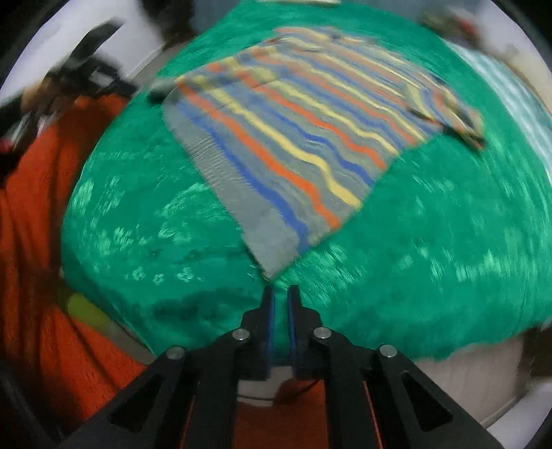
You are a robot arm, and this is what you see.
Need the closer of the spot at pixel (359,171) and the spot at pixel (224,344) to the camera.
spot at pixel (224,344)
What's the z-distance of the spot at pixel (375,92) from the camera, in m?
0.213
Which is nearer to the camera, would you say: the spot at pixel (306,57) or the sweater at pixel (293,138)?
sweater at pixel (293,138)
